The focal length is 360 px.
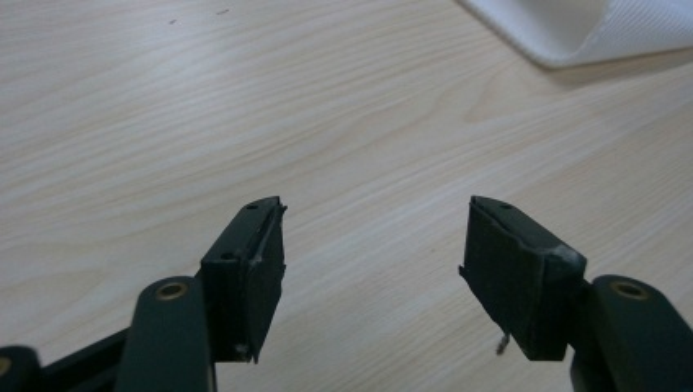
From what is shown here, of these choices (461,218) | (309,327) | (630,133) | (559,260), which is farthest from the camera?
(630,133)

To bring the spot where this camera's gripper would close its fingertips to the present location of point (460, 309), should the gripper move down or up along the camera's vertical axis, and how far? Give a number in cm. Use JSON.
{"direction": "down", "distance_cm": 4.4}

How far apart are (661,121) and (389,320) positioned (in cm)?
23.0

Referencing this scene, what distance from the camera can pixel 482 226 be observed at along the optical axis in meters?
0.089

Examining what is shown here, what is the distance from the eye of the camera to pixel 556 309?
0.233ft

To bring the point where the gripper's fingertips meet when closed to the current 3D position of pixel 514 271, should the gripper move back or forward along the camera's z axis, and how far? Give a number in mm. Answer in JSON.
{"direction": "back", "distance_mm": 36}

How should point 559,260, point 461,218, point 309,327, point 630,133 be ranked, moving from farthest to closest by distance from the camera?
point 630,133, point 461,218, point 309,327, point 559,260

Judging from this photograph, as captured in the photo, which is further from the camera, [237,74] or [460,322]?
[237,74]

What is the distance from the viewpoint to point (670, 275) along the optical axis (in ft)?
0.577

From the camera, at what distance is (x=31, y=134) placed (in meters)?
0.181

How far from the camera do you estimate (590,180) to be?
20.4 centimetres

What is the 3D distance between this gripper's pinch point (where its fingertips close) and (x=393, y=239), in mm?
65

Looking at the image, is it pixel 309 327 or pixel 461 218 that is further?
pixel 461 218

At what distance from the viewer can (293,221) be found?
6.85 inches

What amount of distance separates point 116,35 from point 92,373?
0.750ft

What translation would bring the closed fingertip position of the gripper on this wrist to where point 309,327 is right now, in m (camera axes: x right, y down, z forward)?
(-0.025, 0.048, 0.037)

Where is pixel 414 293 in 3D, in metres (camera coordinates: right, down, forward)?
(0.031, 0.045, 0.163)

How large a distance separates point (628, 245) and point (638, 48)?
16.9cm

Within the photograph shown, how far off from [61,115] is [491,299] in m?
0.225

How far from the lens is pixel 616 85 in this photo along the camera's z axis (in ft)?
0.812

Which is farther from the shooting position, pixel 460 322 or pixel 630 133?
pixel 630 133

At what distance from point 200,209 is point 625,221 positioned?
0.736ft

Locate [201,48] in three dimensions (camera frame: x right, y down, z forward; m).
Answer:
(-0.091, -0.093, 0.222)

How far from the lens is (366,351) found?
148 mm

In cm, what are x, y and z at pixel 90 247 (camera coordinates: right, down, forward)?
(-11.5, 2.3, 15.7)

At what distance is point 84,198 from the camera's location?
0.168 meters

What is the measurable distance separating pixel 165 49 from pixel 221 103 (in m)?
0.058
